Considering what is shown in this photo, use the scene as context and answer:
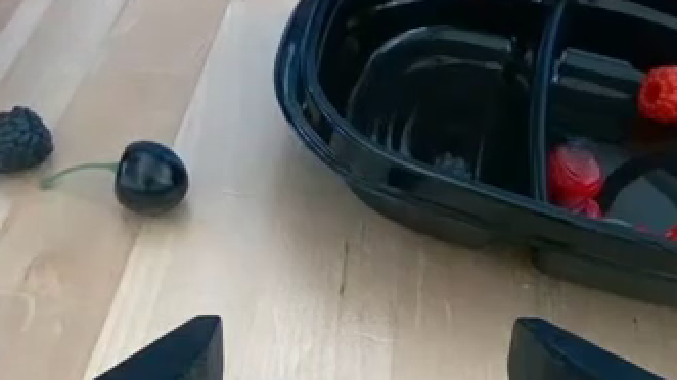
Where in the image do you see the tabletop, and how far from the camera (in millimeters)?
(266, 274), 227 millimeters

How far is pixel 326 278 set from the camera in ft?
0.750

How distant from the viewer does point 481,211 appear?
0.199 m

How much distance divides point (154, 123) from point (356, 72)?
0.086 meters

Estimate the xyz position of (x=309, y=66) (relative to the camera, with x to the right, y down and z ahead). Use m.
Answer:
(-0.010, -0.042, 0.230)

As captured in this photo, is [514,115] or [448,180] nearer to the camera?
[448,180]

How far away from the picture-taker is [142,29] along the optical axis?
30.2cm

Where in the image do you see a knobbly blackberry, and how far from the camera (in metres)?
[13,139], 0.234 metres

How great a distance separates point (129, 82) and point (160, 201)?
0.243 feet

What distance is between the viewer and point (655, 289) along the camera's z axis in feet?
0.705

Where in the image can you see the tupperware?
(326, 84)

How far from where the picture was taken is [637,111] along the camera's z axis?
29.6 cm

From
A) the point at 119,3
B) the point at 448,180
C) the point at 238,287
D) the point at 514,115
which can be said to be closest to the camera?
the point at 448,180

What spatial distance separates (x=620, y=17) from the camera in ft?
0.962

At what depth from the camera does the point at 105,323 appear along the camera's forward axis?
8.22 inches

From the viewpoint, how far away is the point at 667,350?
225 mm

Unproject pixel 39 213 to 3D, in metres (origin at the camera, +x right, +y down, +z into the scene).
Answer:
(-0.107, 0.009, 0.233)

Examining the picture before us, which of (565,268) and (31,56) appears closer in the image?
(565,268)

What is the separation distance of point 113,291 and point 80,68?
0.373 feet

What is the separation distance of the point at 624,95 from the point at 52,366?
0.843ft
